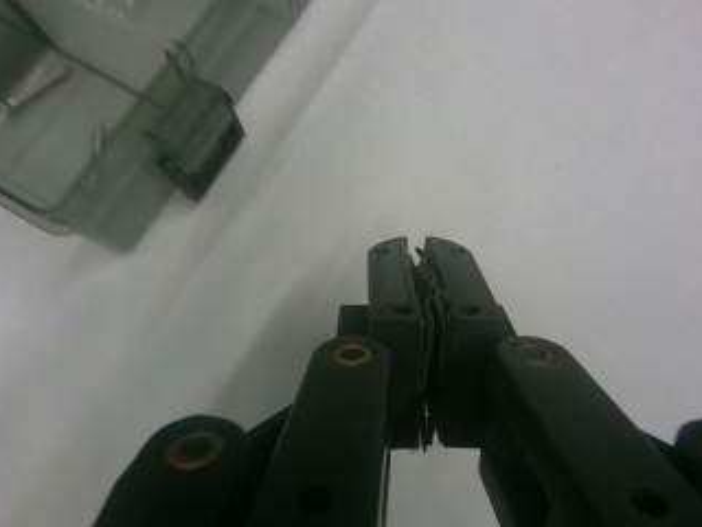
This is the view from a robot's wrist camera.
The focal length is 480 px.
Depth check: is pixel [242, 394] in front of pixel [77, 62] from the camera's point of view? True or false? True
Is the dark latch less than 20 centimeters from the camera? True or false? True
